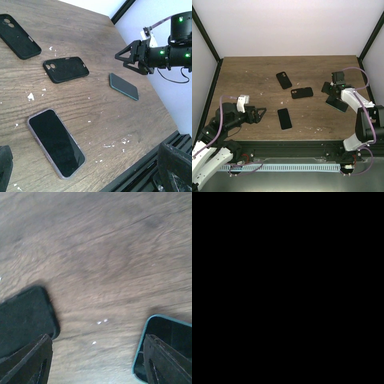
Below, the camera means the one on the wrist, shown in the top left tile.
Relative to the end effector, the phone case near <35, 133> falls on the left.
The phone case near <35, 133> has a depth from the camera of 12.8in.
